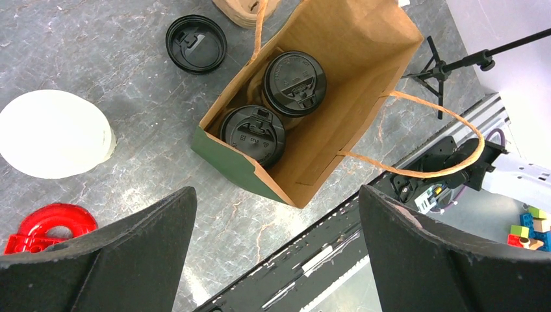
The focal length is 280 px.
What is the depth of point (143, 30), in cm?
44.0
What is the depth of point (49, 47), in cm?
39.9
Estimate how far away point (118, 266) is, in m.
0.077
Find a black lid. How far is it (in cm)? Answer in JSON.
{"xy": [195, 38], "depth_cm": 44.8}
